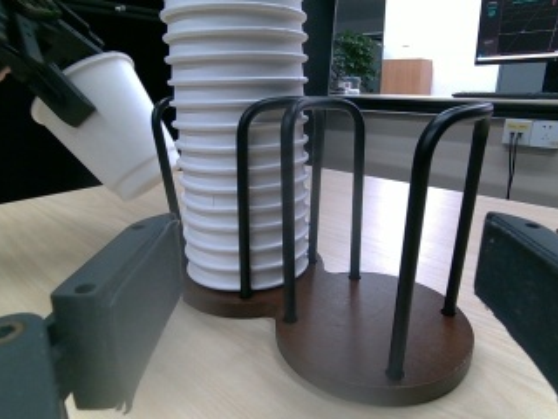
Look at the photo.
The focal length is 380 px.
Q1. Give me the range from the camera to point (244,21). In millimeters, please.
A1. Approximately 198 mm.

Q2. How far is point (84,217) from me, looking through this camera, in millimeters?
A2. Approximately 427 mm.

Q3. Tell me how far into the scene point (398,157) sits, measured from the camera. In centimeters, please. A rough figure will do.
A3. Approximately 159 cm.

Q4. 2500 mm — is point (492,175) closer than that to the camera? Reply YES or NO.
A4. YES.

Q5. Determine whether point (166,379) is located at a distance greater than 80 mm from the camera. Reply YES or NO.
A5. YES.

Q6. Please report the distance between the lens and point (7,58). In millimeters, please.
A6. Approximately 249 mm.

